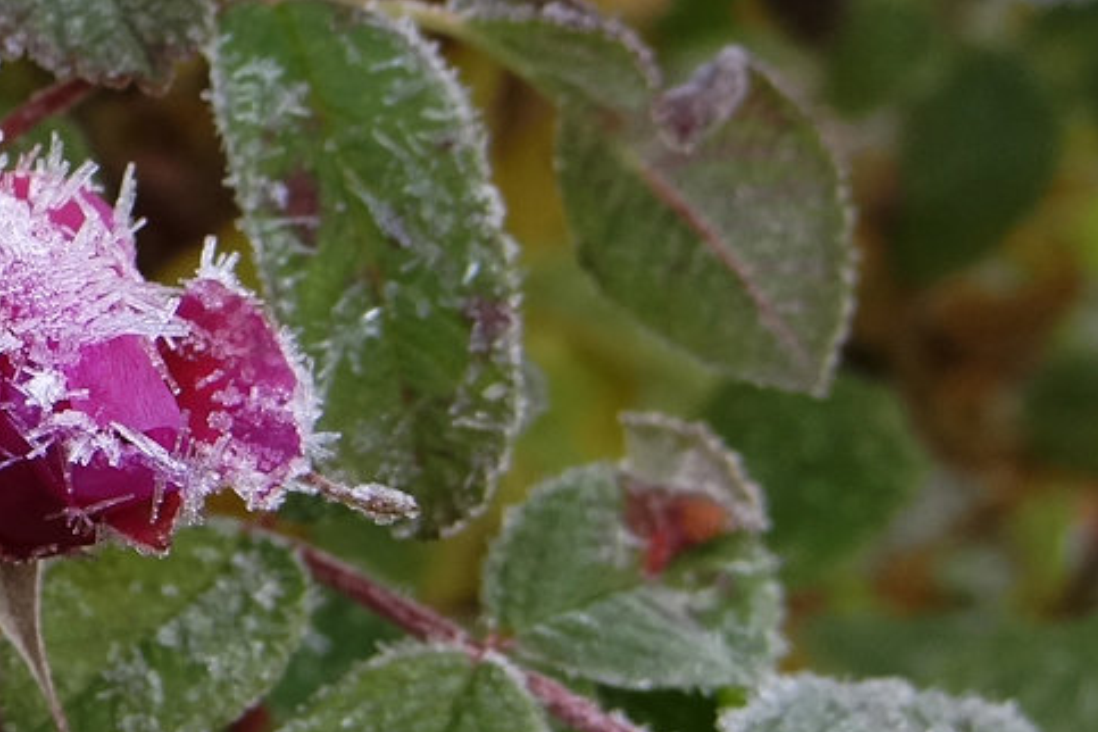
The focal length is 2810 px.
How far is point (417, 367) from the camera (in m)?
0.19
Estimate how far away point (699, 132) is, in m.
0.21
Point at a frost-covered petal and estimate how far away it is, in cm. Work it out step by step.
Pixel: (239, 389)
Endpoints: (203, 267), (273, 503)
Span in pixels = √((273 − 203)² + (503 − 267)²) = 246 px
Actual span ≈ 1.4 cm
Depth = focal length × actual span / span in pixels = 2810 × 1.4 / 246 = 16.0 cm
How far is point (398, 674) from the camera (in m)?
0.20
